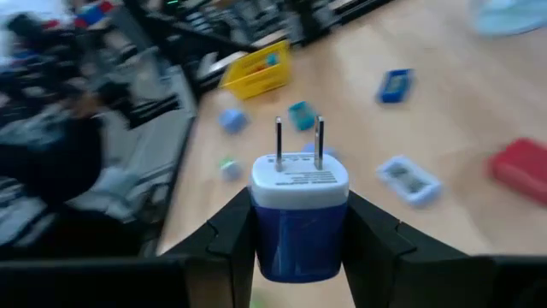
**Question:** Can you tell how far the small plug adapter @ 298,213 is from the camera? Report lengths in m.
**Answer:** approximately 0.079 meters

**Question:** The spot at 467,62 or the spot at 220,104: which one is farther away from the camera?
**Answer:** the spot at 220,104

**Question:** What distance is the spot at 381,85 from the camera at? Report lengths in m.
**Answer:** approximately 0.465 meters

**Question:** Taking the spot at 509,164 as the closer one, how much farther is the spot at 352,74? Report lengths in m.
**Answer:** approximately 0.264 meters

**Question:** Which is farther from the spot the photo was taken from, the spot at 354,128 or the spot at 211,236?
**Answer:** the spot at 354,128

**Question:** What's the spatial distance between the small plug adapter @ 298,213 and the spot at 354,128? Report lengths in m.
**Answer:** approximately 0.371 meters

